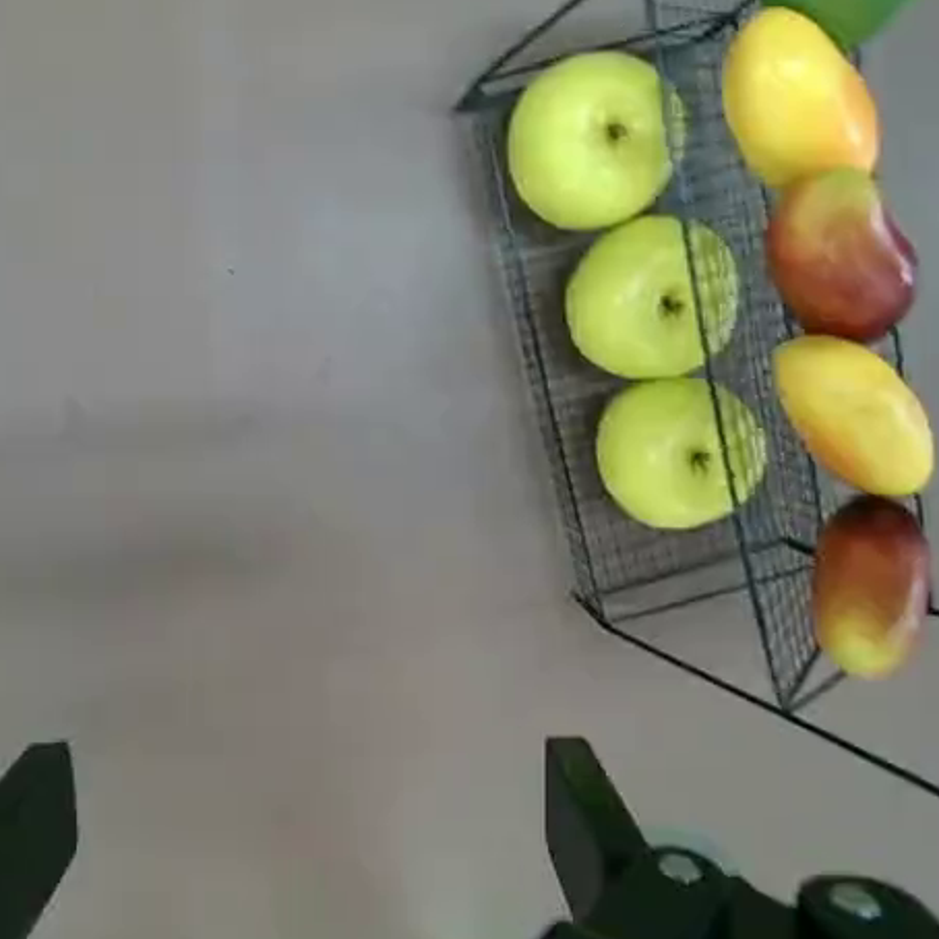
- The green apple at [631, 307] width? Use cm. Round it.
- Somewhere near 11 cm.
